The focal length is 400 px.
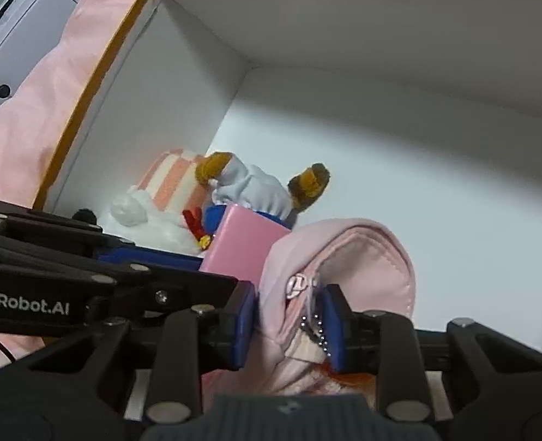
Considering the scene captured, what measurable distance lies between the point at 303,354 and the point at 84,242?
0.383ft

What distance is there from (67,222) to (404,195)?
0.178m

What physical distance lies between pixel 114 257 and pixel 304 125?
0.152 metres

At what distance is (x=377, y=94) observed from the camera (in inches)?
9.39

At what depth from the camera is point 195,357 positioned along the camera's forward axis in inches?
3.14

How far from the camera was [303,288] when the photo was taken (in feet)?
0.441

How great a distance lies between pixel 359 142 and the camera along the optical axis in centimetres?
23.9

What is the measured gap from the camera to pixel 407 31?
0.167 metres

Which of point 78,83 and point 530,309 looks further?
point 78,83

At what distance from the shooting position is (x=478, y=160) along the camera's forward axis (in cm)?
19.2

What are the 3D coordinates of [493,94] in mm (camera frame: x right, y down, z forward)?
(114, -64, 180)

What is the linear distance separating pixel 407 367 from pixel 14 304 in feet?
0.332

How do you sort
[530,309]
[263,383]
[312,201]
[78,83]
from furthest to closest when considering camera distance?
1. [78,83]
2. [312,201]
3. [530,309]
4. [263,383]

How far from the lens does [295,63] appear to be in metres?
0.275

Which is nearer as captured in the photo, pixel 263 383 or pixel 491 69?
pixel 263 383

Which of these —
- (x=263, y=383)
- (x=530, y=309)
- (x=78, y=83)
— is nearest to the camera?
(x=263, y=383)

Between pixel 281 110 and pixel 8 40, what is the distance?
24.51 inches

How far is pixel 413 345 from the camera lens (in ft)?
0.272

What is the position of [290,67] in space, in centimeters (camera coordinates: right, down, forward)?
(1.4, -11.3, 28.6)

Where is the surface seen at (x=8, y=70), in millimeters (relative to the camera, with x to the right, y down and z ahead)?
(-496, -270, 609)

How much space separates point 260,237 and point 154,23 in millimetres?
174

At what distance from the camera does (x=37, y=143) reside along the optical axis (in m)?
0.265

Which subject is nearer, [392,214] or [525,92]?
[525,92]
